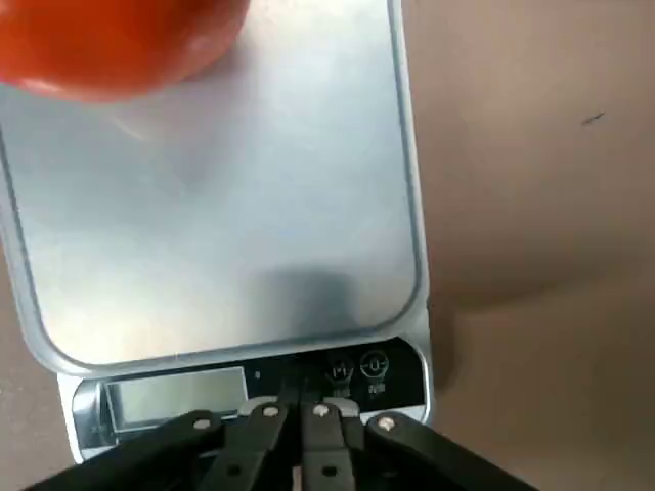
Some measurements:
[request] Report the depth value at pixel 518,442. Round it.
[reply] 8 in
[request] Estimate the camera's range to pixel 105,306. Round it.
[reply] 5 in
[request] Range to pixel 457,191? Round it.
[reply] 7 in
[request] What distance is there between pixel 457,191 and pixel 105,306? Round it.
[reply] 6 in
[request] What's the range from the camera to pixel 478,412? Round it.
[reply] 7 in
